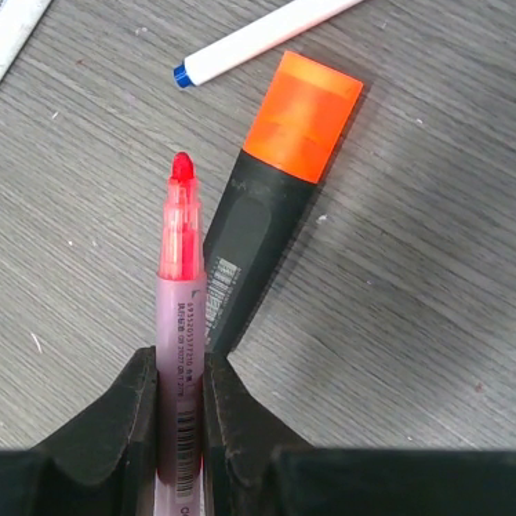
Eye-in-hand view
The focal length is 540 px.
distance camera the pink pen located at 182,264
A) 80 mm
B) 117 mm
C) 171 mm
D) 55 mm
B

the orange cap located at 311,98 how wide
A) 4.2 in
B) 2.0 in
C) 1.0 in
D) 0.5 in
C

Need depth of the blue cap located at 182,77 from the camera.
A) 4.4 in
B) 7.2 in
B

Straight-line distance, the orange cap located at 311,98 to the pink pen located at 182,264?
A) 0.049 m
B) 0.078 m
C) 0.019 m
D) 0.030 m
B

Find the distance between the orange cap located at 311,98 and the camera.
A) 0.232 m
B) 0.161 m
B

